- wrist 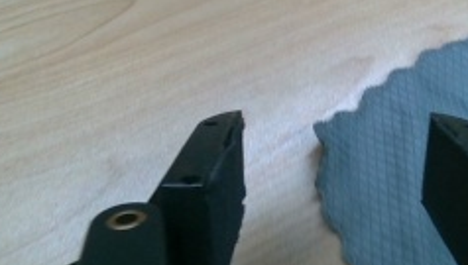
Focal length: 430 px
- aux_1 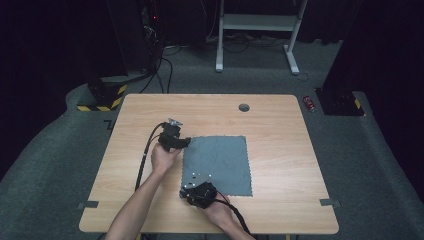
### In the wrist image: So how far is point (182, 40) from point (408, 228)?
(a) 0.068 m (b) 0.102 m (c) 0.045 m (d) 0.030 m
b

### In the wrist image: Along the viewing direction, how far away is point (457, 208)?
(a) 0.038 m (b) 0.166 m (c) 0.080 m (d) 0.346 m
c

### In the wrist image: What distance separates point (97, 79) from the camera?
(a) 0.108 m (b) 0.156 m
b

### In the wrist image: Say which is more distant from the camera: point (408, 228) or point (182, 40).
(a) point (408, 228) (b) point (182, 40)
b

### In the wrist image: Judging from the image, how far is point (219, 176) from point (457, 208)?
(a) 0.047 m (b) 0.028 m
a

